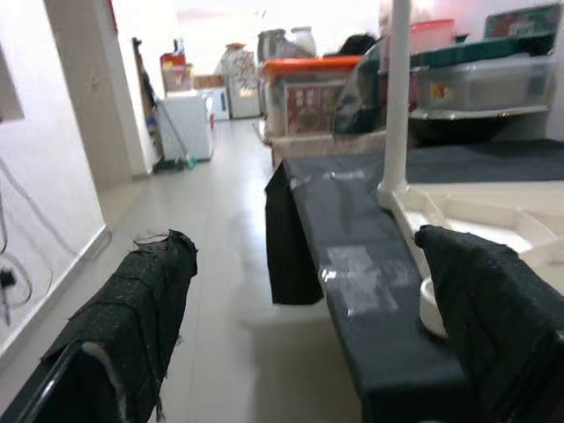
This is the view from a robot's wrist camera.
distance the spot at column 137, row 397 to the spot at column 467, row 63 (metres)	1.184
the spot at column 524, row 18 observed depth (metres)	1.075
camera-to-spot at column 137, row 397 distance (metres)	0.069
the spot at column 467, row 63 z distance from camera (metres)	1.017
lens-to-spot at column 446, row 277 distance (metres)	0.090
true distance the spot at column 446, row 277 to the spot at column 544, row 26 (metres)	1.272
